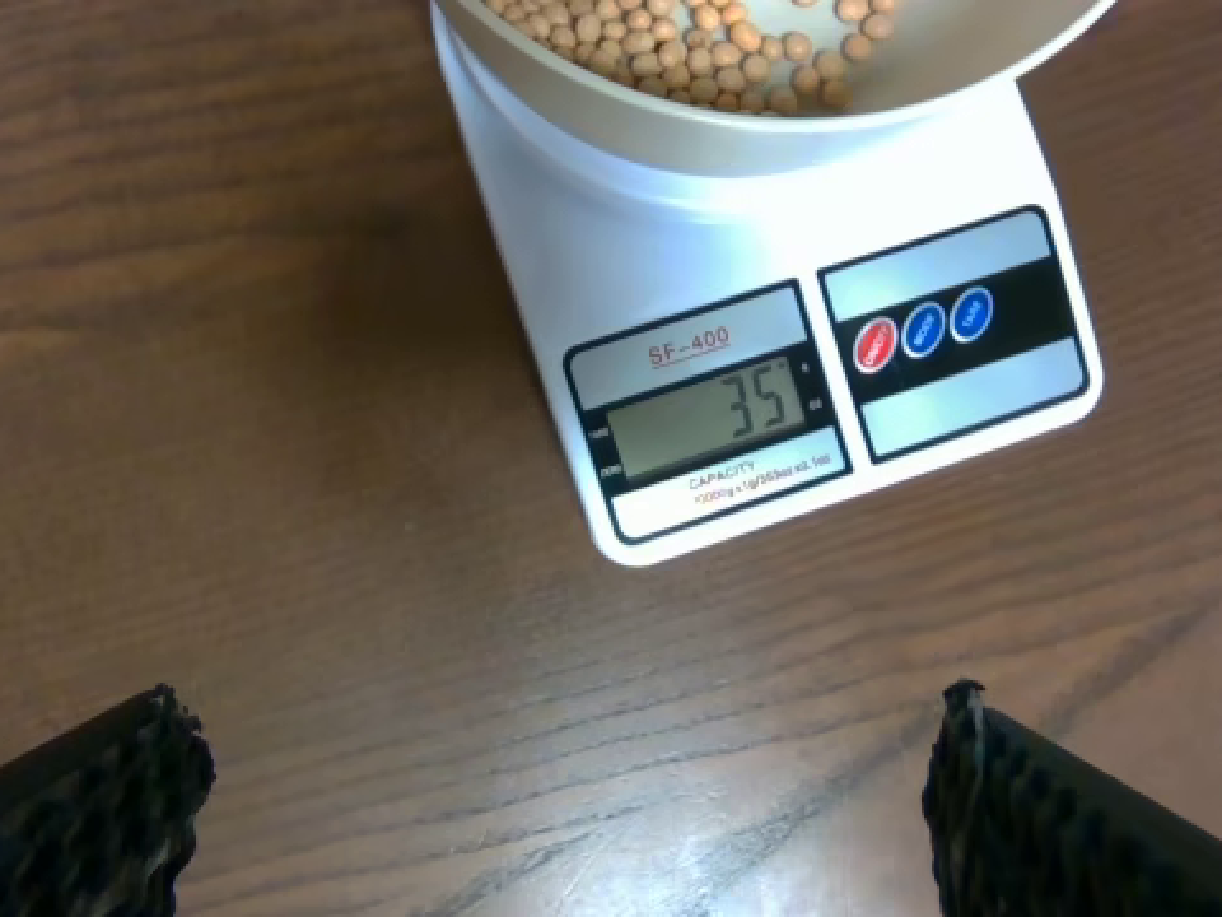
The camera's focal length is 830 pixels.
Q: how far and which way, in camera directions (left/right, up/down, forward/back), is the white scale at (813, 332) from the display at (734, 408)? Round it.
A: 2 centimetres to the right; 2 centimetres up; 0 centimetres forward
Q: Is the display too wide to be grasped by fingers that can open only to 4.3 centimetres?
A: No
